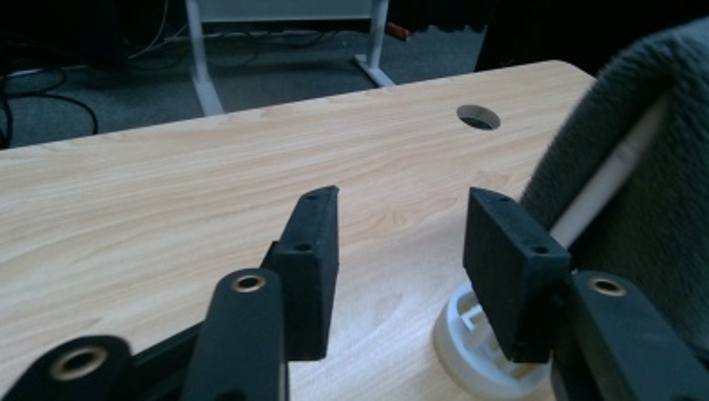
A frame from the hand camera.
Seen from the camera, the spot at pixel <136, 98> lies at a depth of 4.7 feet.
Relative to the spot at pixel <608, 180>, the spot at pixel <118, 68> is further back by 3.9 feet.
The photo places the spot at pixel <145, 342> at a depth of 0.7 feet.
